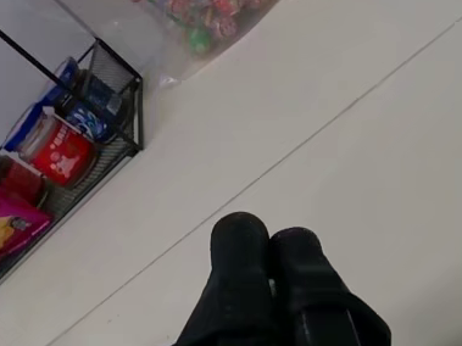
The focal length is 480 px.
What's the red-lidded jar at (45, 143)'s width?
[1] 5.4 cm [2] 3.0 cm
[1] 5.4 cm
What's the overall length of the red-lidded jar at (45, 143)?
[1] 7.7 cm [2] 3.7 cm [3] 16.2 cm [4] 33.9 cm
[1] 7.7 cm
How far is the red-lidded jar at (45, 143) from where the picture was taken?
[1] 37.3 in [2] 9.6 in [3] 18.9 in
[3] 18.9 in
